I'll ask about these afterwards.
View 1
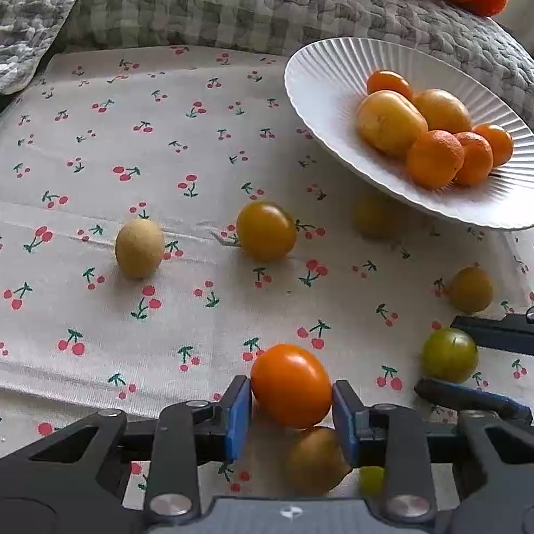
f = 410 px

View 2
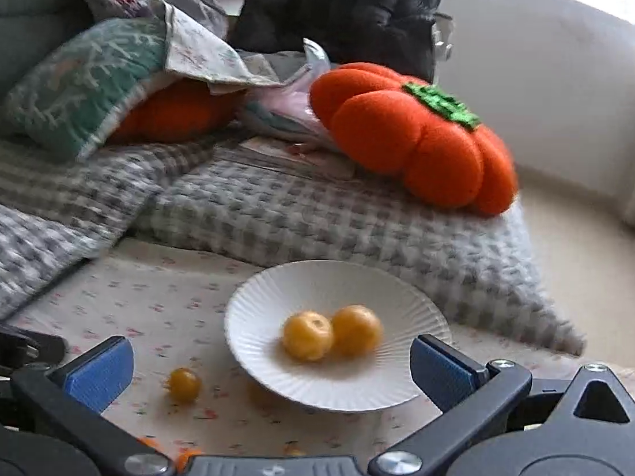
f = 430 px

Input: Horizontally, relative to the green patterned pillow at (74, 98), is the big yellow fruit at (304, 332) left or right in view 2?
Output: right
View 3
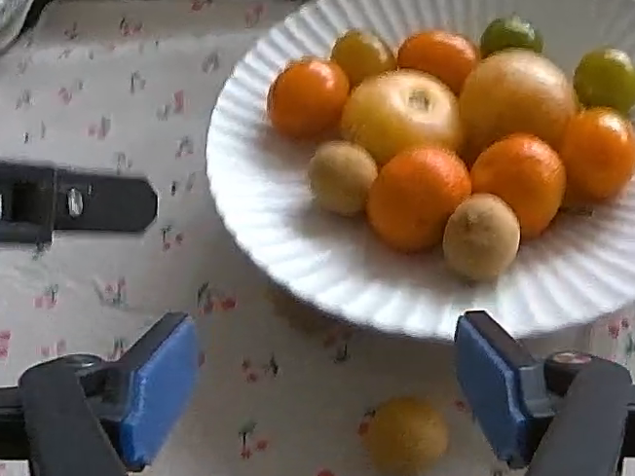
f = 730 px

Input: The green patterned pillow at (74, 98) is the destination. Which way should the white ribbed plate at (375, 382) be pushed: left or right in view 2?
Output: left
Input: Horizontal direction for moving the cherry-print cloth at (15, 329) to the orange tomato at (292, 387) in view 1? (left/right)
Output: right
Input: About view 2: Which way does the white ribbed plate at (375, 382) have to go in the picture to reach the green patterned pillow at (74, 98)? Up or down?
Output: up
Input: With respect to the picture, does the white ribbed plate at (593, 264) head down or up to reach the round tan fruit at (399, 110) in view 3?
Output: up
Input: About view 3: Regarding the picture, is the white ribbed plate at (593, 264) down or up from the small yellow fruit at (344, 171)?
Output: down
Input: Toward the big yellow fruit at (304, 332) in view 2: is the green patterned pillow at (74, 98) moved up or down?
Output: down
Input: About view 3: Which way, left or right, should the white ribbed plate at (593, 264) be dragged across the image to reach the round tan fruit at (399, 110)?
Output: left
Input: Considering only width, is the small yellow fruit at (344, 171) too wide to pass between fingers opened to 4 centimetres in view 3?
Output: no
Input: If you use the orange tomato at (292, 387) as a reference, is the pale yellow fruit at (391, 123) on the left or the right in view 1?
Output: right
